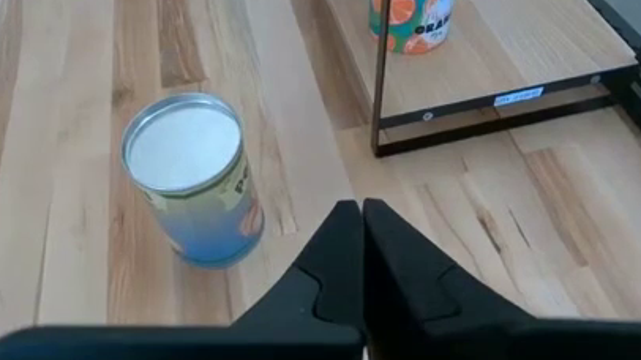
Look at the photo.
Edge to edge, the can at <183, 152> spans 5.9 centimetres.
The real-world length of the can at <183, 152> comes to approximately 11.4 centimetres.
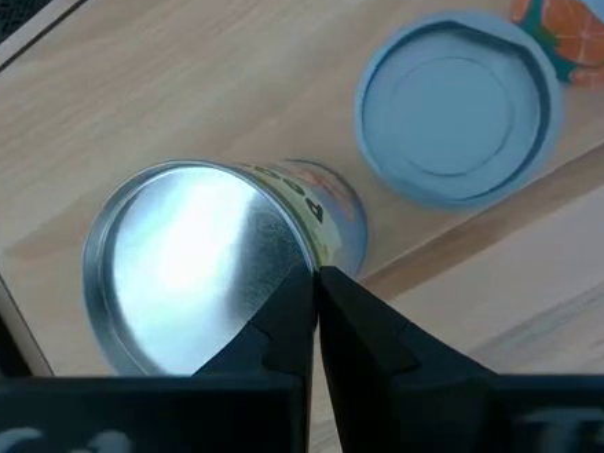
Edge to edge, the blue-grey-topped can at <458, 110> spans 6.5 centimetres.
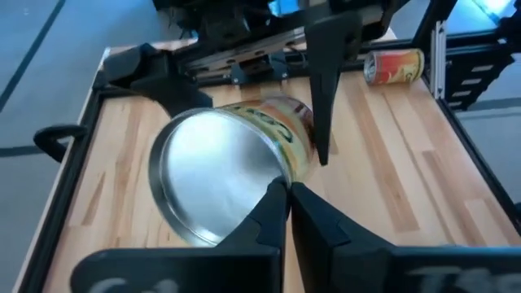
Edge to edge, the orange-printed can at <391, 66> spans 6.5 centimetres.
